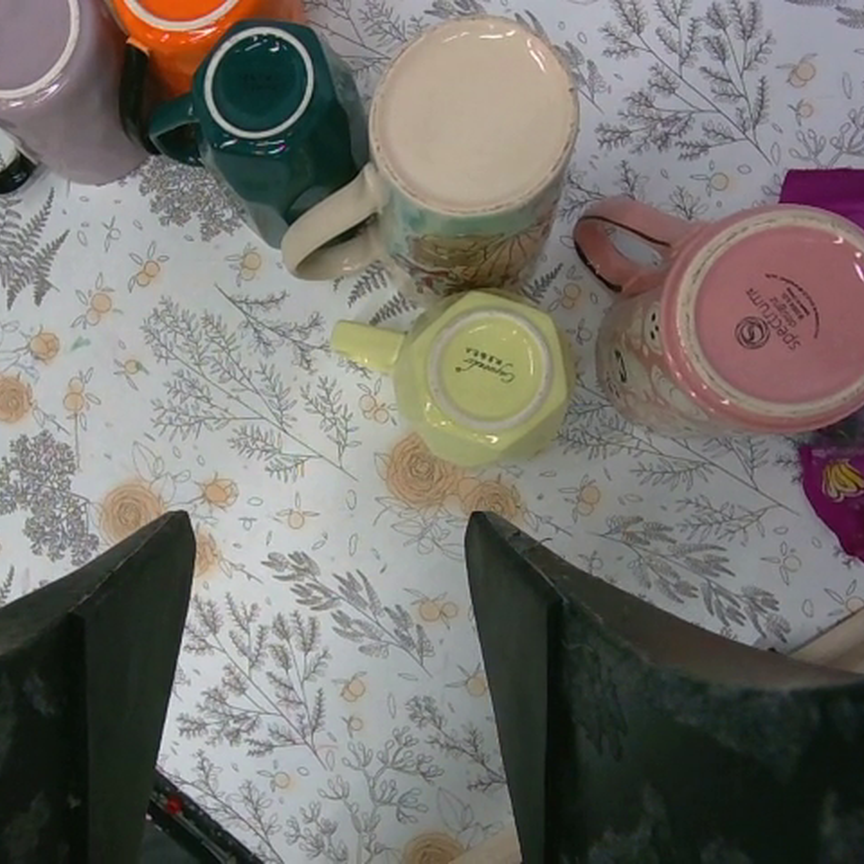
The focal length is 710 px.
Question: Which side of the salmon-pink mug at x=760, y=324 is the inner side, facing the black handle at x=135, y=63, in the image, left or right?
Answer: left

Question: Drawing a vertical line through the salmon-pink mug at x=760, y=324, how many of the cream mug at x=476, y=107 and the salmon-pink mug at x=760, y=324 lie strictly to its right in the picture: none or one?
Answer: none

Question: If x were measured leftward from the right edge, which of the black handle at x=135, y=63 and the image centre would have the higher x, the object or the centre?
Answer: the object

